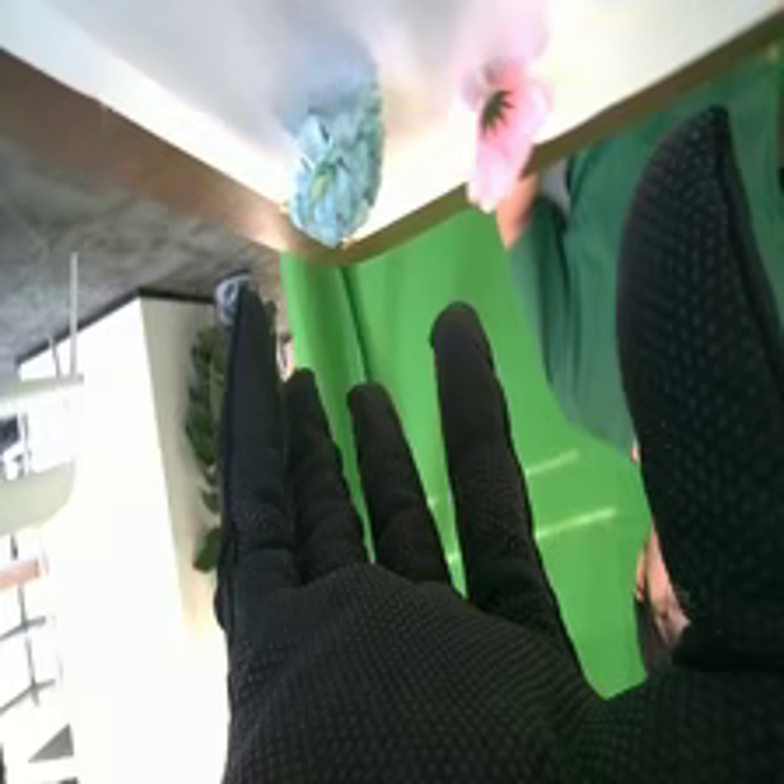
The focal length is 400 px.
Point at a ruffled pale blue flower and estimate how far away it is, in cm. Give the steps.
Position in the image: (341, 141)
Edge pixels: (303, 160), (379, 169)
Apparent span = √((379 − 303)² + (169 − 160)²) = 77 px
True span ≈ 3.0 cm
Depth = focal length × true span / apparent span = 400 × 3.0 / 77 = 15.6 cm
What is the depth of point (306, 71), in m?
0.147
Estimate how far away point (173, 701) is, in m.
2.545
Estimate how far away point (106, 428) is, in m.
2.601
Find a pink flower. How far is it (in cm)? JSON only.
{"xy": [512, 106], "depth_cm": 17.9}
